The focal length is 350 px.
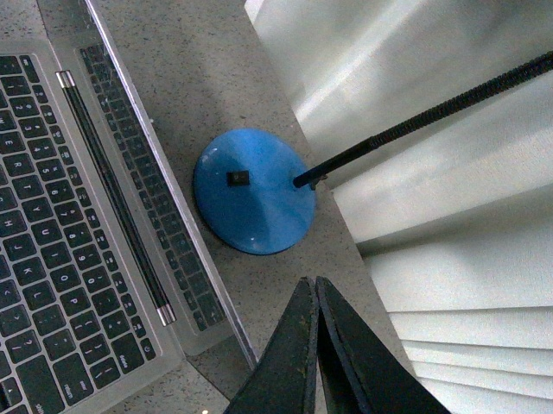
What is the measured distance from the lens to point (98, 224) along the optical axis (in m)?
0.276

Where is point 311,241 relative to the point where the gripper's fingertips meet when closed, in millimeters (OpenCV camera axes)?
(31, 12, 291)

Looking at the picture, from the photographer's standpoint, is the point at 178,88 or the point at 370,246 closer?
the point at 178,88

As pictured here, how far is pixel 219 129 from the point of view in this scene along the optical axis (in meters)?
0.372

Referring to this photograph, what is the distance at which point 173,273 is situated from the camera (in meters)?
0.299

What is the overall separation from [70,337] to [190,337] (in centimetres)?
8.8

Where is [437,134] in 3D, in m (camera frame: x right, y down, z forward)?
(0.148, -0.071, 0.316)

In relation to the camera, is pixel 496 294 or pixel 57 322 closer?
pixel 57 322

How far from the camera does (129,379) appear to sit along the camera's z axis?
0.254 m

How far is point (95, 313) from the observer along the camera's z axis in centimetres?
25.7

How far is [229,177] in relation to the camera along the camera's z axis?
324 millimetres

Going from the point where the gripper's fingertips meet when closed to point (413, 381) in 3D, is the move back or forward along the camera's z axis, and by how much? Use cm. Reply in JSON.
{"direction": "back", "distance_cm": 3.9}

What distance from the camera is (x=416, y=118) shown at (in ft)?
0.806

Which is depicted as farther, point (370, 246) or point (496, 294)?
point (370, 246)

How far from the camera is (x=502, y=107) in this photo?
0.264 m

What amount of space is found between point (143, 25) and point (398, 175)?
311mm

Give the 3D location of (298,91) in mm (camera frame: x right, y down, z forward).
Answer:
(29, -160, 459)

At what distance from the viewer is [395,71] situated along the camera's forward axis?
321 millimetres

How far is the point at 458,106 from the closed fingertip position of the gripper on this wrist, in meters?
0.191

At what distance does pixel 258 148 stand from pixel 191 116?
78 millimetres

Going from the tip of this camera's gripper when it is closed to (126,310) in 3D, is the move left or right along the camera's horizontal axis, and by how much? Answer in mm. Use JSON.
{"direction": "left", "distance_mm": 126}

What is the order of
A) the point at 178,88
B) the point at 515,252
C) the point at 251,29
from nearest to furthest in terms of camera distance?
the point at 515,252
the point at 178,88
the point at 251,29

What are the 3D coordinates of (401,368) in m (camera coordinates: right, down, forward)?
(0.024, 0.030, 0.065)

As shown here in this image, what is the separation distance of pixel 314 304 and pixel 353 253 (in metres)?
0.345

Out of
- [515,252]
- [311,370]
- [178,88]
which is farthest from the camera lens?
[178,88]

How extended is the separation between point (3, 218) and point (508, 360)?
43.2 cm

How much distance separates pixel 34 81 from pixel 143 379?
0.847 ft
